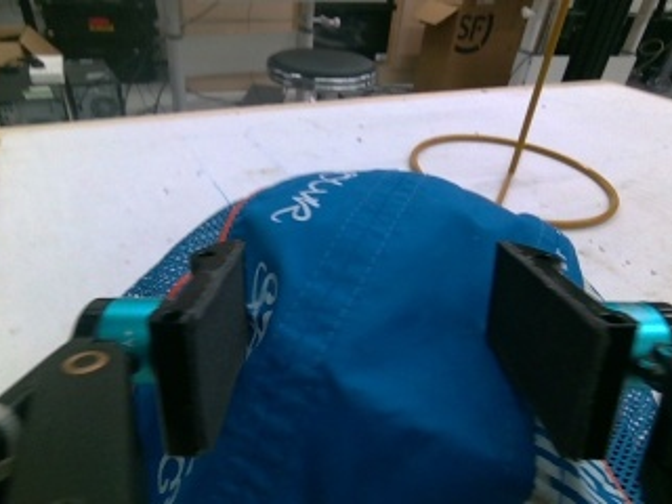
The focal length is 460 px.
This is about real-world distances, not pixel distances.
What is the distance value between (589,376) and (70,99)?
1.620 m

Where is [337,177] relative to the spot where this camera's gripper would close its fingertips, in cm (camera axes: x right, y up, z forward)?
(-0.7, 2.9, 1.9)

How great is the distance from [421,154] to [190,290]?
1.128 feet

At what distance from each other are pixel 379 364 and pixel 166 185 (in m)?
0.249

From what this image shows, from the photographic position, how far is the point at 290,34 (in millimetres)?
1821

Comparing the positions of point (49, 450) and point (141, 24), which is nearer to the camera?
point (49, 450)

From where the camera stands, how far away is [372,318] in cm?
10.4

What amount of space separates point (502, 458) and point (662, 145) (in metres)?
0.508

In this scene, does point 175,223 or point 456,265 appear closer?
point 456,265

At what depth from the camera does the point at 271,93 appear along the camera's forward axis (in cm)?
238.3

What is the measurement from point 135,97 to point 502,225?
2542 mm

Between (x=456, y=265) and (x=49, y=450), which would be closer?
(x=49, y=450)

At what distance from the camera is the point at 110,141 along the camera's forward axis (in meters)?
0.356

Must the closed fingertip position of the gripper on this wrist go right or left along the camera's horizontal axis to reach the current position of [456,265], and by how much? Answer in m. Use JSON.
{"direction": "right", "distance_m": 0.021}

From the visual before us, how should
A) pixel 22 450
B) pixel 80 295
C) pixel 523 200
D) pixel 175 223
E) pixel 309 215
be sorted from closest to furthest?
pixel 22 450 < pixel 309 215 < pixel 80 295 < pixel 175 223 < pixel 523 200

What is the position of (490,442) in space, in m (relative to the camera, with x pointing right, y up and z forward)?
(0.032, -0.039, 0.095)

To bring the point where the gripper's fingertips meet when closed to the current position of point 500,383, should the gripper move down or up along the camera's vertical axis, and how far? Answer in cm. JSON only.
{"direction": "down", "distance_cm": 1.8}

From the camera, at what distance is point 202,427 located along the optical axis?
0.070 meters

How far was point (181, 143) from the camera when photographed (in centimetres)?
36.4

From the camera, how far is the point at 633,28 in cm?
249.7

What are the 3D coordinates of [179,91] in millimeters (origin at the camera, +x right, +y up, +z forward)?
(-599, 615, 1725)

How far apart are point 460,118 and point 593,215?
200 millimetres

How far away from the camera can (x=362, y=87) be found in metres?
1.248

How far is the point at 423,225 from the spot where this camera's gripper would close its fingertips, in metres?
0.022

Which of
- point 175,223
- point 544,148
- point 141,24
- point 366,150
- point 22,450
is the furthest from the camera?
point 141,24

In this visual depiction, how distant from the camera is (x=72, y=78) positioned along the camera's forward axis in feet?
4.702

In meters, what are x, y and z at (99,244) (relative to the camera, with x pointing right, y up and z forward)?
(-0.128, 0.004, 0.244)
